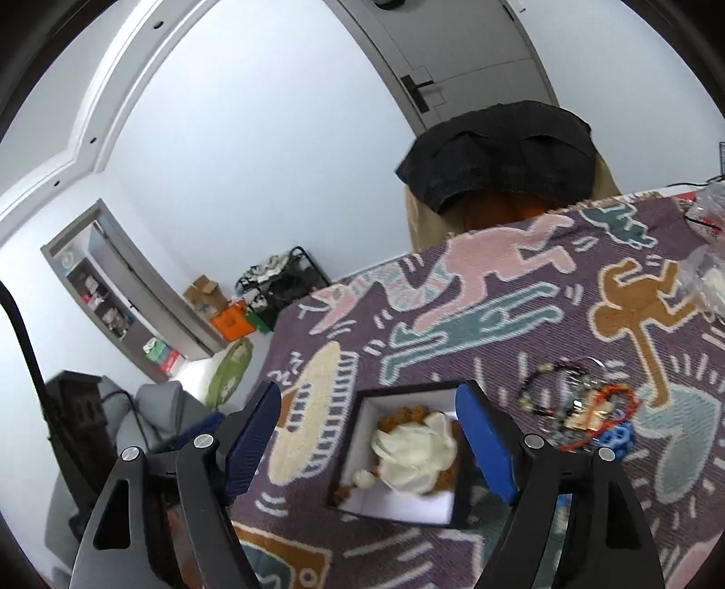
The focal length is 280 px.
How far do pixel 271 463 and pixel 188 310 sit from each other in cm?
263.1

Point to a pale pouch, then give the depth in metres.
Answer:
(415, 456), 0.208 metres

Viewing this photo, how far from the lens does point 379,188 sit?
1558 millimetres

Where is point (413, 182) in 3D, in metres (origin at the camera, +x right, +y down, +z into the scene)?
(0.099, -0.278, 0.551)

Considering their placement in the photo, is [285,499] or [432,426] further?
[285,499]

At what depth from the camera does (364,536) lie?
0.192m

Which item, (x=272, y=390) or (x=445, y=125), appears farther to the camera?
(x=445, y=125)

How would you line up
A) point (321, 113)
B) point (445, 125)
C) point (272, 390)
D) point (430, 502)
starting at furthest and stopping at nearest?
point (321, 113)
point (445, 125)
point (430, 502)
point (272, 390)

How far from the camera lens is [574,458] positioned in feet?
0.202

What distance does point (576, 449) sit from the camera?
0.149m

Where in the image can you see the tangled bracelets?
(578, 419)

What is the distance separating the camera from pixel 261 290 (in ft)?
6.559

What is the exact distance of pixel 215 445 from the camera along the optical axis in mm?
70

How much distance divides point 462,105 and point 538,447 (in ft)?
5.290

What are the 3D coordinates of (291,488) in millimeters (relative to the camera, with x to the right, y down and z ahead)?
(-87, 203, 267)

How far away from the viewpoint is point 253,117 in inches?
50.78

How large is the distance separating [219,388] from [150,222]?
1.644 metres

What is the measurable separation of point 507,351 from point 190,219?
93.19 inches

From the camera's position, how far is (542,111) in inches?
15.98
